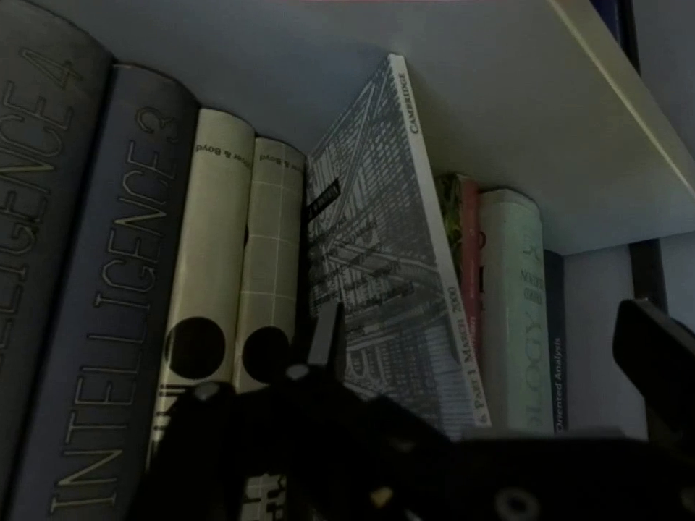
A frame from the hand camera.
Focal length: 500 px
What's nearer the camera in this picture, the thin white book @ [385, 239] or the point at [538, 254]?
Answer:
the thin white book @ [385, 239]
Estimate how far the thin white book @ [385, 239] lies from the red book @ [469, 254] in the physical scene. (Unit: cm) Roughly is fine.
Answer:
7 centimetres
distance camera the red book @ [469, 254]
(Unit: cm) Roughly is fine.
Answer:
23 centimetres
Find the distance between the point at [98, 206] and the camera. (Unit: cm) Roughly is fine.
Answer:
18 centimetres
If I'm looking through this camera, how far away is the point at [342, 146]? (Unit: cm) Roughly is fine.
Answer:
21 centimetres
Looking at this photo, is the shelf board @ [544, 109] or the pale green book @ [511, 289] farther from where the picture was taken?
Answer:
the pale green book
I want to know how far the point at [567, 57] is from the camera. (Unit: cm) Roughly is fine.
Answer:
16 centimetres
What's the range from the camera to the point at [19, 195]? (Unit: cm) Roughly is fine.
Answer:
16 centimetres
